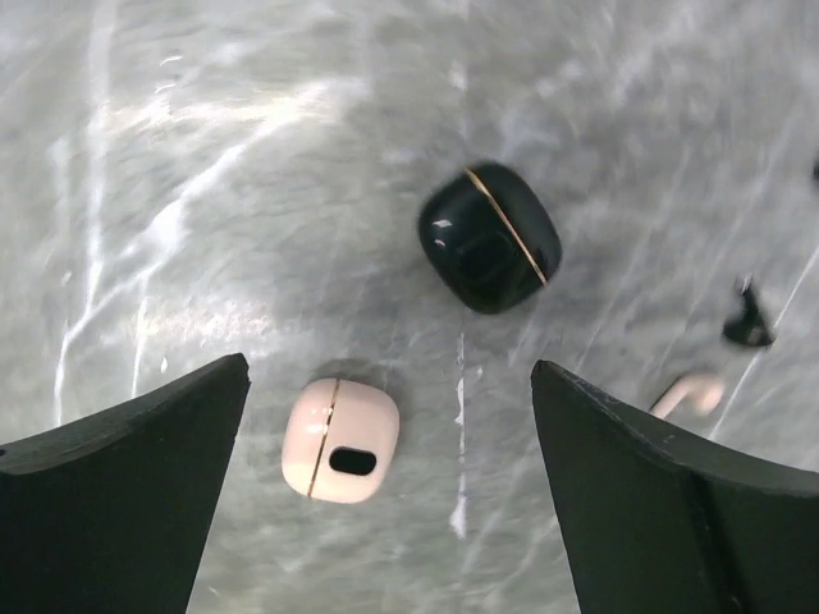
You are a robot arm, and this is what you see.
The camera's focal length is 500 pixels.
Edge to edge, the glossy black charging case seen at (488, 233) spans 0.04 meters.
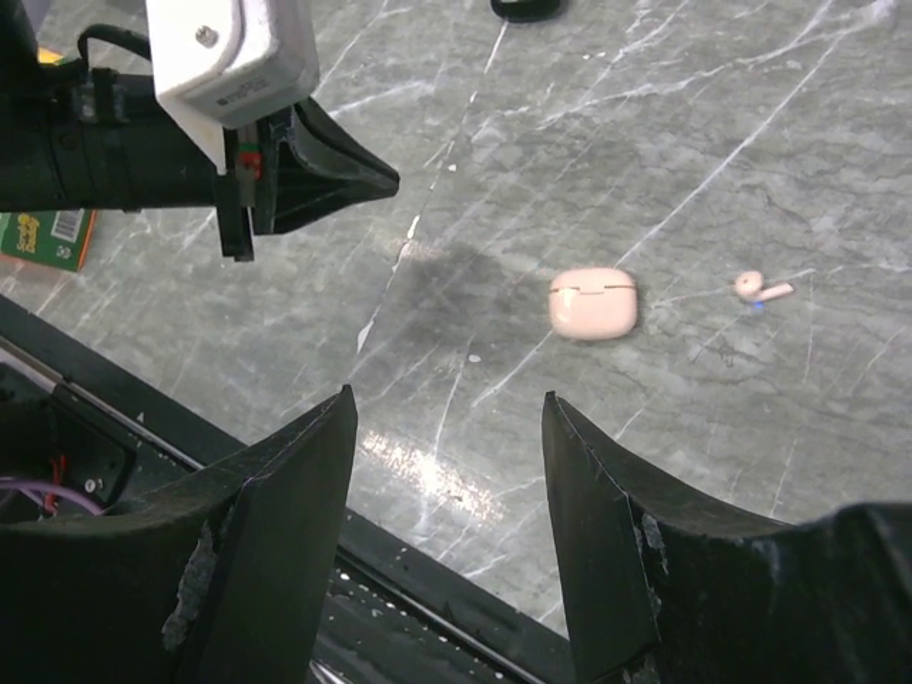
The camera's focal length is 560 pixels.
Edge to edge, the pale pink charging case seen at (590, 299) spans 0.05 meters.
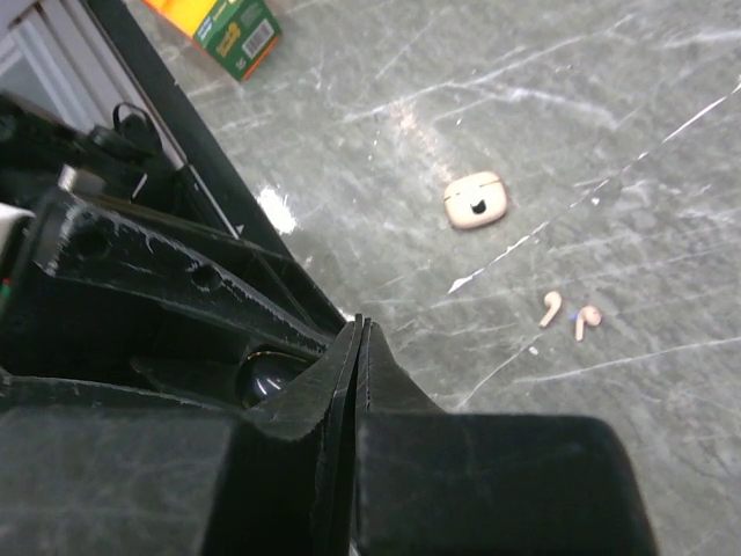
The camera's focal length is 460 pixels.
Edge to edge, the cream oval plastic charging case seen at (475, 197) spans 0.05 meters.
